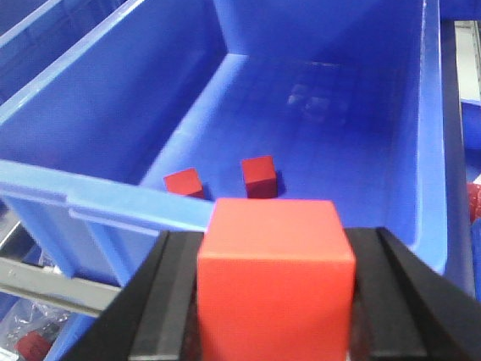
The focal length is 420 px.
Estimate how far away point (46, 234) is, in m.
0.344
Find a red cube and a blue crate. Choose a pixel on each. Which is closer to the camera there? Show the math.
Red cube: pixel (275, 280), depth ~ 8.5 cm
Blue crate: pixel (339, 48), depth ~ 67.1 cm
Depths: 8.5 < 67.1
Closer: red cube
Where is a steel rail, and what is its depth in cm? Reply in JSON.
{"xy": [51, 289], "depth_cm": 41.8}
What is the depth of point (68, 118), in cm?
40.9
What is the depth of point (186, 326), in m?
0.074
